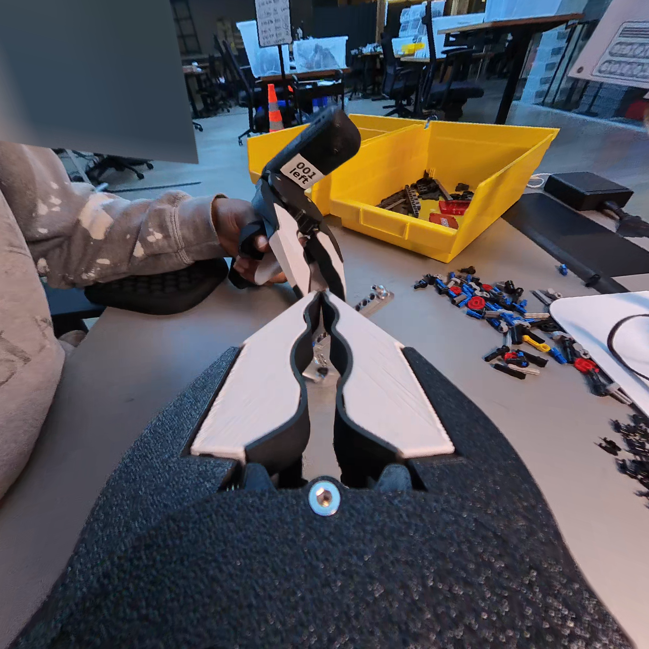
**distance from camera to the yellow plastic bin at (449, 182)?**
54.3 centimetres

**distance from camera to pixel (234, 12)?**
454.8 centimetres

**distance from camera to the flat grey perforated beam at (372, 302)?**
24.5 centimetres

